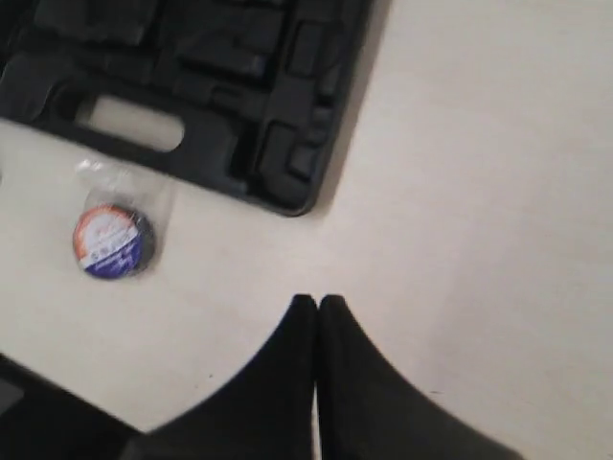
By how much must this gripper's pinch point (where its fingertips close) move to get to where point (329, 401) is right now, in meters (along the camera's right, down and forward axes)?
(0.003, 0.001, -0.032)

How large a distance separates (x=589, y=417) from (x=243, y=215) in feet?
0.745

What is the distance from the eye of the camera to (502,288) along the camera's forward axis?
10.70 inches

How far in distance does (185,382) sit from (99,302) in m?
0.082

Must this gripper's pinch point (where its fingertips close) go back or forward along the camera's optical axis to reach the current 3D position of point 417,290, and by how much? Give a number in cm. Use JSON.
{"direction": "forward", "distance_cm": 16.1}

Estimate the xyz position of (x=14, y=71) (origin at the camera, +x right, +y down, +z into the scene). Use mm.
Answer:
(-202, -98, 331)

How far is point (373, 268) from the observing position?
0.288 metres

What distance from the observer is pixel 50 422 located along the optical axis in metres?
0.329

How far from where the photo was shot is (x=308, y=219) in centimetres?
29.9

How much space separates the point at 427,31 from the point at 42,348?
1.088 ft

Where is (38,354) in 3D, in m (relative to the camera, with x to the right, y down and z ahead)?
(-0.184, 0.098, 0.330)

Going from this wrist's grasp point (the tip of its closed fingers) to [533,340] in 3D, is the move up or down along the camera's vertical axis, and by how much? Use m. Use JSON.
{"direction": "down", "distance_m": 0.038}

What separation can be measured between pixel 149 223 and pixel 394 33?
20.3 cm

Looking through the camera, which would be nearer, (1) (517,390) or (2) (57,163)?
(1) (517,390)

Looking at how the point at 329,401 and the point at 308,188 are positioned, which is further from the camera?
the point at 308,188

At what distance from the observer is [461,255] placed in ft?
0.915

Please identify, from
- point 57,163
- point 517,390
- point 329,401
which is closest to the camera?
point 329,401

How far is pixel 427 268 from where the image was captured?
0.923ft

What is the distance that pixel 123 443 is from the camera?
1.056 ft

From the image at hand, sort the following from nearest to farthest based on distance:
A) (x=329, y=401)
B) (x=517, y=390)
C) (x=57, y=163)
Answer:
(x=329, y=401) < (x=517, y=390) < (x=57, y=163)

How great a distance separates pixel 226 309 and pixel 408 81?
185mm

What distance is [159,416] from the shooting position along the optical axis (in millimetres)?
310

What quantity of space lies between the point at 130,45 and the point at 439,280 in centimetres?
25.0

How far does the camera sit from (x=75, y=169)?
336mm

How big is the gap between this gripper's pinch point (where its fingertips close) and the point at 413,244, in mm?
177

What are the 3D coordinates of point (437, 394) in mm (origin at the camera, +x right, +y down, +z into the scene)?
(76, 105, 273)
